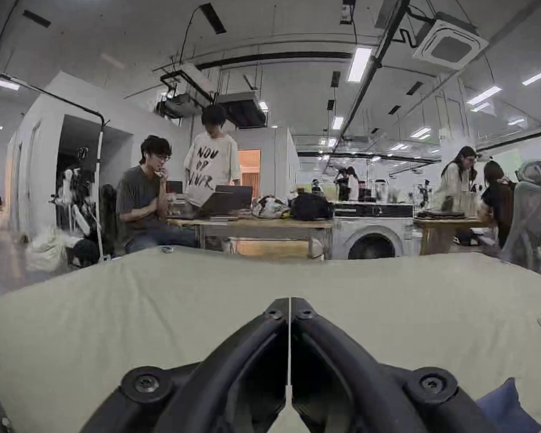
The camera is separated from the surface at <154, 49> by 362 cm.
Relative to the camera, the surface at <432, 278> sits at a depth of 61 cm.
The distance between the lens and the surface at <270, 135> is 603 cm.
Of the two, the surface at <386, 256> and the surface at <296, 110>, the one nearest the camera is the surface at <386, 256>.
